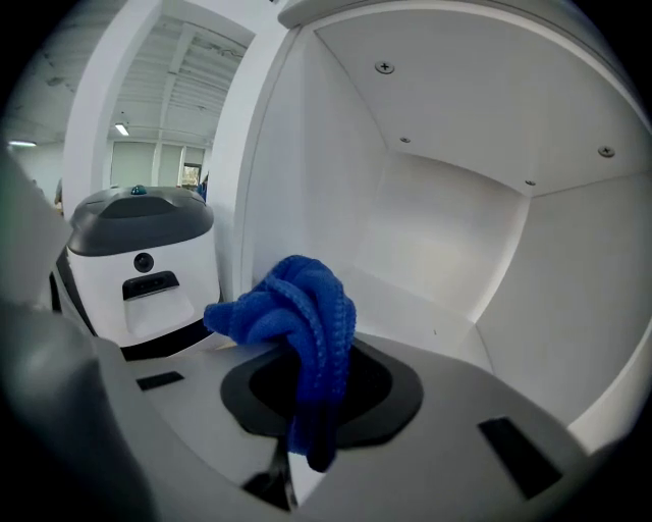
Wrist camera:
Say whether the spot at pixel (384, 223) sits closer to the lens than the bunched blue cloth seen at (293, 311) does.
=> No.
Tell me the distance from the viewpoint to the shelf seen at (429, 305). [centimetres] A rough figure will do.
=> 23 centimetres.
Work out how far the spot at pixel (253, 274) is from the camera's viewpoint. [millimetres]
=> 110 millimetres.
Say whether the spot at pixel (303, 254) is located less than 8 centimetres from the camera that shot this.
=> No.
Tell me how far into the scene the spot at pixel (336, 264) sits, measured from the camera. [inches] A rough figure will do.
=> 9 inches.
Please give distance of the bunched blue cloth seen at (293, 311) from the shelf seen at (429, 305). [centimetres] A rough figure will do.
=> 25 centimetres.
